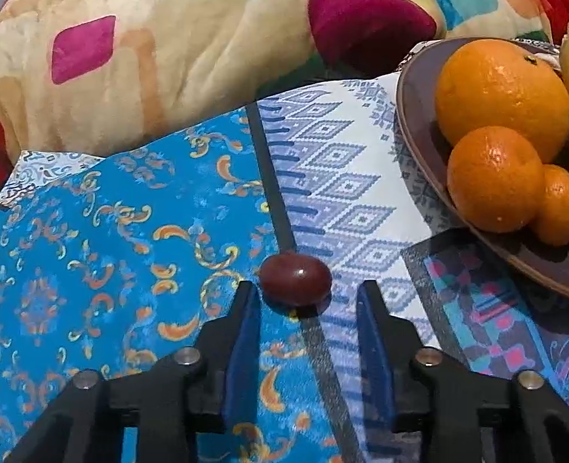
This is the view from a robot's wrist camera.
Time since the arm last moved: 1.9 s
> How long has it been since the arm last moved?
1.9 seconds
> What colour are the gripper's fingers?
The gripper's fingers are black.
> Is the surface at column 552, row 156 nearer the camera than the blue cloth at column 84, row 246, or is it the reverse?
The surface at column 552, row 156.
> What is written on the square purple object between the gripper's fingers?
The small object near the gripper's fingers is rounded rather than square, and no writing can be seen on it.
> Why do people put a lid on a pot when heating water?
A lid keeps heat and steam in, so the water boils sooner.
> Find the depth of the surface at column 219, row 46.
Around 30.9 cm.
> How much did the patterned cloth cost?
The photo can't show what the cloth cost.
> distance from camera to the plate at column 567, row 277?
Around 9.8 cm.
